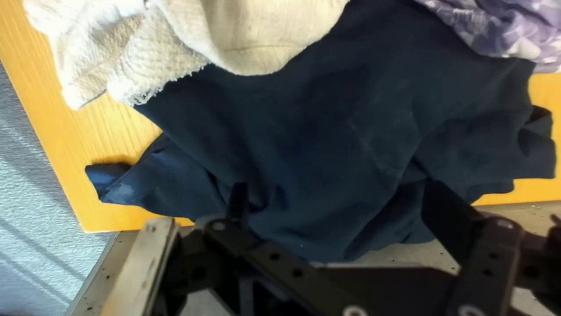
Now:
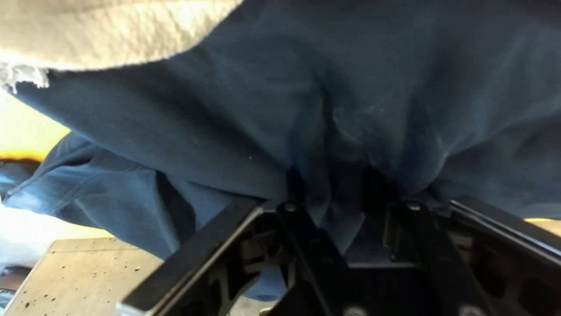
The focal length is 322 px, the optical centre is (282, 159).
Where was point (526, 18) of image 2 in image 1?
[460, 57]
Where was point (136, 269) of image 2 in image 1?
hidden
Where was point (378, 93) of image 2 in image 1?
[381, 100]
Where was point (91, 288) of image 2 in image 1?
hidden
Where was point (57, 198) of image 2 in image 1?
[149, 185]
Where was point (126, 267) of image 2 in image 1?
hidden
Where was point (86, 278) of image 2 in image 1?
hidden
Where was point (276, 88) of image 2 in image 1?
[320, 98]
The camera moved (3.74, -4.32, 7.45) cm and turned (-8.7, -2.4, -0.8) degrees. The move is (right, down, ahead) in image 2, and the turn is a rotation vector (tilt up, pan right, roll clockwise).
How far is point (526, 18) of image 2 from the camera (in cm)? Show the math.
Same point in image 1: (460, 57)
Lens distortion: small
Corrected for the turn = (460, 57) rotated by (8.7, 2.4, 0.8) degrees = (492, -1)
Parallax in x = 492 - 526 = -34 px
Pixels from centre = 492 - 282 = 210 px
Depth = (focal length * move right - pixels from centre * move ahead) / parallax = (322 * 3.74 - 210 * 7.45) / (-34) = (1204.28 - 1564.5) / (-34) = -360.22 / (-34) = 10.6 cm
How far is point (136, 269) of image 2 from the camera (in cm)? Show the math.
Same point in image 1: hidden, so can't triangulate
Depth by eye: about 23.0 cm
